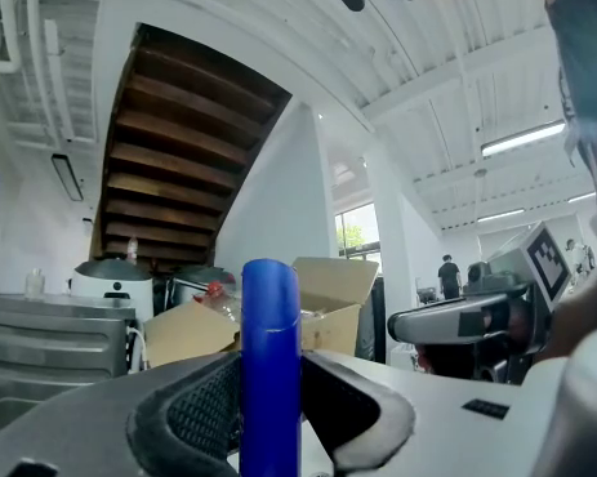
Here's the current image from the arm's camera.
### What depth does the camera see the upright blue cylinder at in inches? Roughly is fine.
Around 3 inches.

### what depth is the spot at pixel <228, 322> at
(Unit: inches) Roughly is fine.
About 20 inches.

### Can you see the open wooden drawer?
No.

